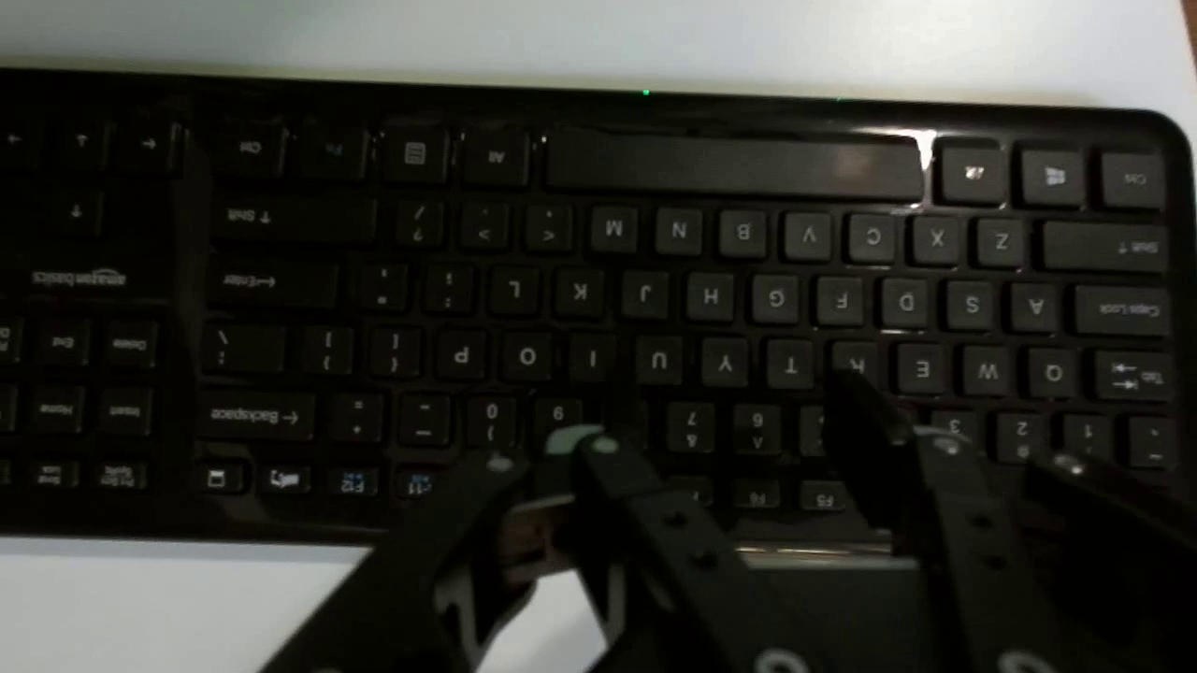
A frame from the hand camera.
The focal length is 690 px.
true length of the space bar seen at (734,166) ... 11 centimeters
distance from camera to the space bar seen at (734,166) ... 20 centimeters
